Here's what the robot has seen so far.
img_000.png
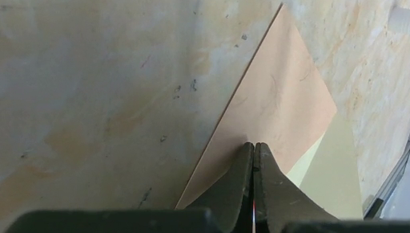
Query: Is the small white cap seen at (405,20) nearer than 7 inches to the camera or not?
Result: no
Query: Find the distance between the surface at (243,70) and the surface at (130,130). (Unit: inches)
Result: ~2.0 inches
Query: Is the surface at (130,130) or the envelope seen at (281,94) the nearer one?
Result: That would be the surface at (130,130).
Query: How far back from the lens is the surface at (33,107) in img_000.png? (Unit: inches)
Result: The surface at (33,107) in img_000.png sits about 3.1 inches away.
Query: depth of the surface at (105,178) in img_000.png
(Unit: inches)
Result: About 3.9 inches.
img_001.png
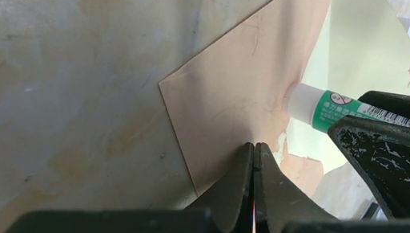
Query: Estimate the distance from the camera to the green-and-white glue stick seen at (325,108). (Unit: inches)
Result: Estimated at 5.8 inches.
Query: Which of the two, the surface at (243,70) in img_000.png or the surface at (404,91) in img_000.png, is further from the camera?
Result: The more distant is the surface at (404,91) in img_000.png.
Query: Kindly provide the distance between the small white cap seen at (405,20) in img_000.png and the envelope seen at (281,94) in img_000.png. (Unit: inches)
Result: Just about 6.6 inches.
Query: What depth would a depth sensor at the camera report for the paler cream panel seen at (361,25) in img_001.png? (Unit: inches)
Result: Depth: 7.2 inches.
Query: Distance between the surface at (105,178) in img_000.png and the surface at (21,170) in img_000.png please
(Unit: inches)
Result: Looks like 0.9 inches.
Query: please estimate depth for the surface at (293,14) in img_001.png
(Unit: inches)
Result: I'd estimate 5.7 inches.
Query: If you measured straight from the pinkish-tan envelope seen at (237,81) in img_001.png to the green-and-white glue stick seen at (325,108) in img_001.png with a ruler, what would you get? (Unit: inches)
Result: Around 1.8 inches.
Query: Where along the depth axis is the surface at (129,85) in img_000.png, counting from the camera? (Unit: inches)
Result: Maybe 3.7 inches.
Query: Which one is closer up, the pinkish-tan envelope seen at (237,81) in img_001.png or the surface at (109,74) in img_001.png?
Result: The surface at (109,74) in img_001.png, I think.
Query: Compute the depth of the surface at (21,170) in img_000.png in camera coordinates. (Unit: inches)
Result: 3.2 inches or so.
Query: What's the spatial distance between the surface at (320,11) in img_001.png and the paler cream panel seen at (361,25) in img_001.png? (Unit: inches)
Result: 1.4 inches or so.
